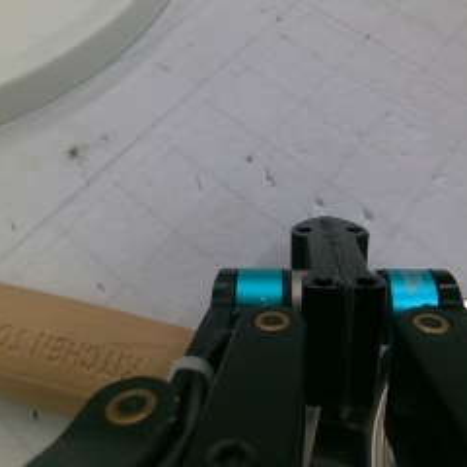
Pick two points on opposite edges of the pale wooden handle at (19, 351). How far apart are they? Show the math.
Physical span ≈ 2.3 cm
Edges: (8, 397), (33, 293)
Span in the image = √((33 − 8)² + (397 − 293)²) = 107 px
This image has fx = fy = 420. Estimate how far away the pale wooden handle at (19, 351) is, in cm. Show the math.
Depth = focal length × physical span / span in the image = 420 × 2.3 / 107 = 9.0 cm
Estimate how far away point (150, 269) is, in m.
0.110
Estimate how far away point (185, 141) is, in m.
0.127
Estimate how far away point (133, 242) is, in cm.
11.3
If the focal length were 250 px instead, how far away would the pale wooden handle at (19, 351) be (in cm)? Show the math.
Depth = focal length × physical span / span in the image = 250 × 2.3 / 107 = 5.4 cm
